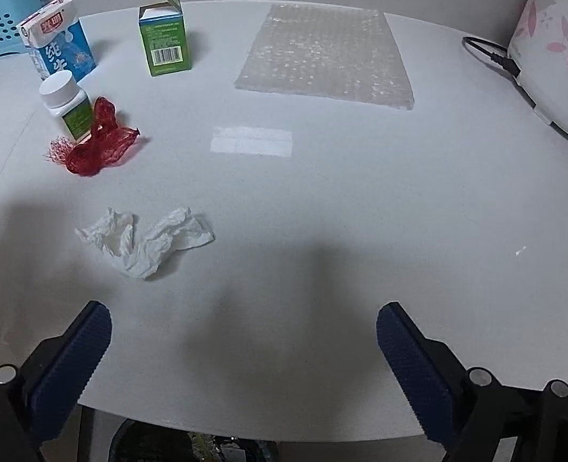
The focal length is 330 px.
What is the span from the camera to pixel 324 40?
1.209ft

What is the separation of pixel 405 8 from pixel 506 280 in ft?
1.42

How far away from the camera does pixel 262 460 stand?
46.2 centimetres

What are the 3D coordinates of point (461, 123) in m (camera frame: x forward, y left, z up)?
(0.320, -0.202, 0.116)

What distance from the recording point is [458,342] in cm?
21.4

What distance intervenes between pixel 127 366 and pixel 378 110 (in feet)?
1.05

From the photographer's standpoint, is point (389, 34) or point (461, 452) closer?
point (461, 452)

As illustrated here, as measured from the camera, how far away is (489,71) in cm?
38.4

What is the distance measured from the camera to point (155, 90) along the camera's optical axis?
0.32m

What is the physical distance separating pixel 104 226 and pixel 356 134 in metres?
0.23

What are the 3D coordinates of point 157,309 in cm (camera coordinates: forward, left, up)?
(21.3, 8.6, -5.6)

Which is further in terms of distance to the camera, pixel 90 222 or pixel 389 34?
pixel 389 34

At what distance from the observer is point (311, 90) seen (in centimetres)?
32.1

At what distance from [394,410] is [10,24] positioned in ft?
2.30

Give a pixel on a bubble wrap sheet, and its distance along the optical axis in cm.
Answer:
[325, 56], 35.2 cm

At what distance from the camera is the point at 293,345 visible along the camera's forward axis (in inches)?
8.23

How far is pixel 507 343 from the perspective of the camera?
212 mm
